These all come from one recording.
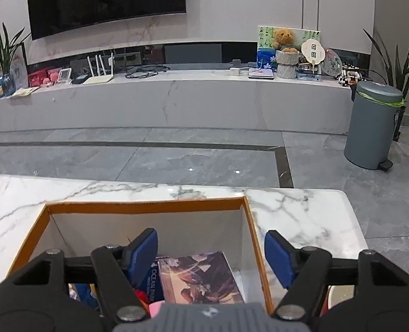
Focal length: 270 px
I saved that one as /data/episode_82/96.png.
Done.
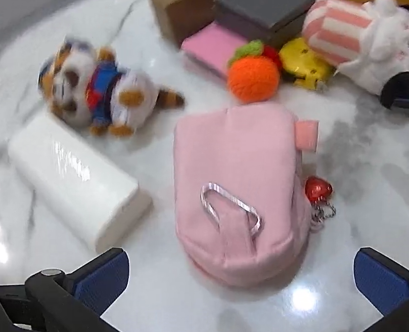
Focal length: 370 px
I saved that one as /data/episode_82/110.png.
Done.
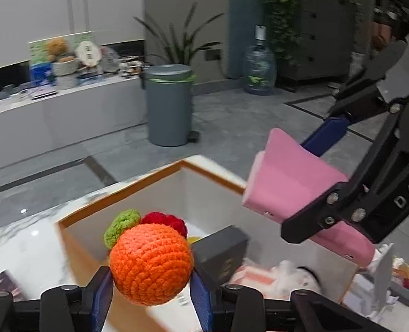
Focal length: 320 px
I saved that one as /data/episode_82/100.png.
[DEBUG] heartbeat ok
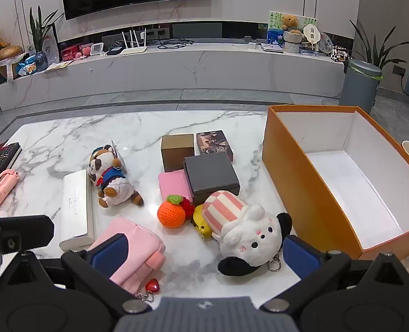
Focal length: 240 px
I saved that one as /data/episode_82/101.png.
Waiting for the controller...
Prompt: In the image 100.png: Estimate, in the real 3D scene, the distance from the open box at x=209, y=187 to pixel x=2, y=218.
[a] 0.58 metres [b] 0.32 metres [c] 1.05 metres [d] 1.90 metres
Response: [c]

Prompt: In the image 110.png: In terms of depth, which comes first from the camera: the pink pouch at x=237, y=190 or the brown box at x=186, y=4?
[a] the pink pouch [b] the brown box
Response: [a]

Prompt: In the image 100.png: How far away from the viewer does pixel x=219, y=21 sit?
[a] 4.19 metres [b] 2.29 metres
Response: [b]

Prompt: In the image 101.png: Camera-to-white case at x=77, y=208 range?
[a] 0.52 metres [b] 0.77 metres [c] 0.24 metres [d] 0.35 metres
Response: [d]

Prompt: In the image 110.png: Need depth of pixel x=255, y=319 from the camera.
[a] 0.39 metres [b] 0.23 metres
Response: [b]

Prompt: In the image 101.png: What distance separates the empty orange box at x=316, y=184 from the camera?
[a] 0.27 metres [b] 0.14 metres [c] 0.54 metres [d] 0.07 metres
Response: [a]

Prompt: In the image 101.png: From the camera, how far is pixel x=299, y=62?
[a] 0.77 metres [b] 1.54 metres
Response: [b]

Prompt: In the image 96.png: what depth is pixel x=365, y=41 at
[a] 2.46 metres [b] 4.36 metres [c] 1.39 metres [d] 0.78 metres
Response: [c]

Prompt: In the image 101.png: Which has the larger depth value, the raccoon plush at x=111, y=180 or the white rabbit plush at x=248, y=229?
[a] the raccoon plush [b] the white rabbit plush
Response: [a]

